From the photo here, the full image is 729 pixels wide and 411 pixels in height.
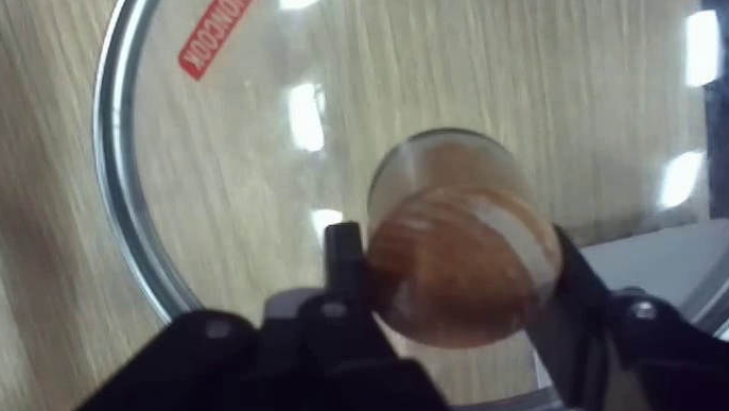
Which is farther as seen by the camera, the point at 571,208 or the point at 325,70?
the point at 571,208

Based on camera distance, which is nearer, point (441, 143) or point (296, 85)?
point (441, 143)

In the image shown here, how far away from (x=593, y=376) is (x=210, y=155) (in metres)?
0.178

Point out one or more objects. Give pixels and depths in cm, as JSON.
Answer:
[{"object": "metal-rimmed lid", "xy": [479, 29], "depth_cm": 28.1}]

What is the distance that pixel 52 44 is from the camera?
262 mm

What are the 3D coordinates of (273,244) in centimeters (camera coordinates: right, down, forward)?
(-3.5, 1.5, 29.5)

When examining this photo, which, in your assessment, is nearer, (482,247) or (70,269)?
(482,247)

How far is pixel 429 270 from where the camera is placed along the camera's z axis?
0.453ft

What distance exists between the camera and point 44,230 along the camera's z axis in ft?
0.924

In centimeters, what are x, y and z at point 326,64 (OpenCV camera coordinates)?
(-1.4, -5.1, 27.7)

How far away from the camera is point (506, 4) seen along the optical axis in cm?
28.0

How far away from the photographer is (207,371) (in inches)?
4.25

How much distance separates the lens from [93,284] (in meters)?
0.290

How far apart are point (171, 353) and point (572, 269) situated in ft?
0.252

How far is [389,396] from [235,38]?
0.197 metres

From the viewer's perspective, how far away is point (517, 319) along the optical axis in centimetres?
14.4

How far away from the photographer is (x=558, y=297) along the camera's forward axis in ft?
0.494
